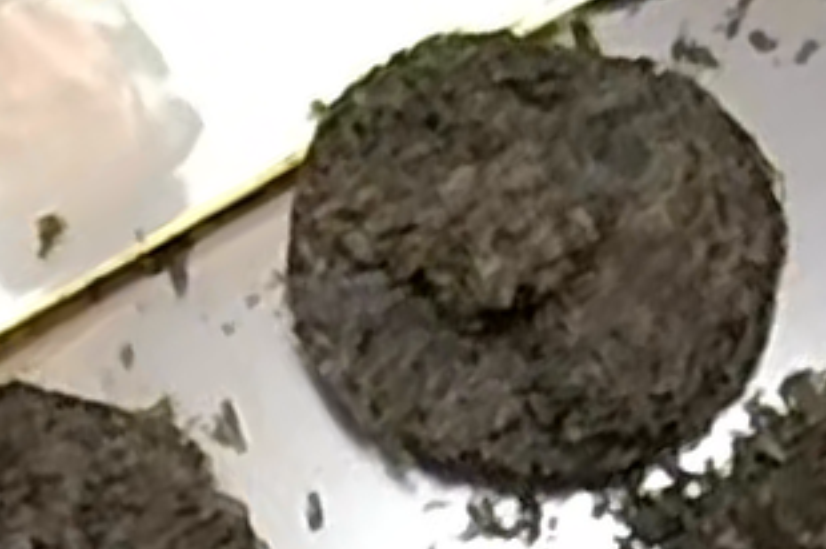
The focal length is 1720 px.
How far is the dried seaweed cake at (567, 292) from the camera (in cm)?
69.8
